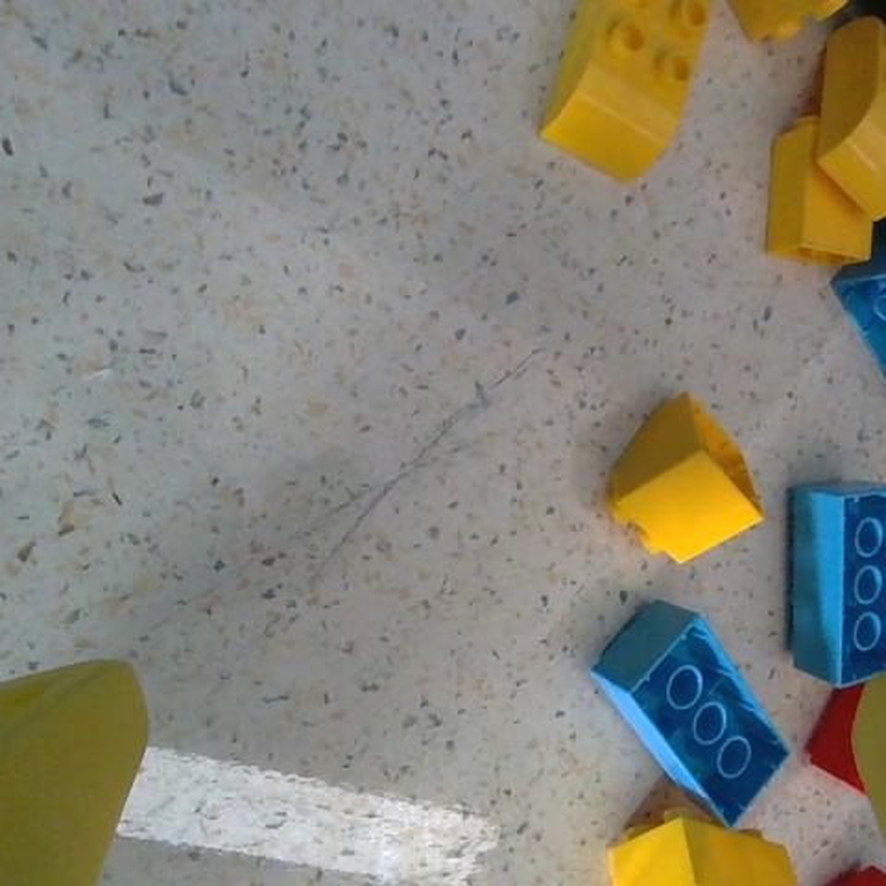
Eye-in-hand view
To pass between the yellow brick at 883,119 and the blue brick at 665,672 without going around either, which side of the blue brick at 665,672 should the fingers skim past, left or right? right
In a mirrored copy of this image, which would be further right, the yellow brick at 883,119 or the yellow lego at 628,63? the yellow lego
